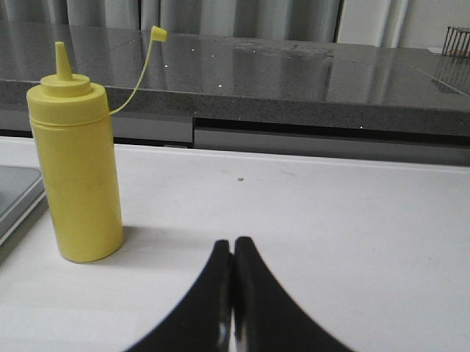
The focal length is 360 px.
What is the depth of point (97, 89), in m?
0.31
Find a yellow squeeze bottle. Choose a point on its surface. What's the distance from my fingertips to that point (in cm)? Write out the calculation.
Where the fingertips would meet: pixel (242, 266), depth ≈ 11.7 cm
Yellow squeeze bottle: pixel (67, 105), depth ≈ 28.1 cm
Forward = object depth - fingertip depth = 28.1 - 11.7 = 16.4 cm
Right of the fingertips ≈ -13.0 cm
Down from the fingertips ≈ -8.0 cm
Distance = sqrt(forward^2 + right^2 + down^2) = sqrt(16.4^2 + (-13.0)^2 + (-8.0)^2) = 22.4 cm
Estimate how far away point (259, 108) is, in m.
0.55
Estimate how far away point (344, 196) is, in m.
0.49
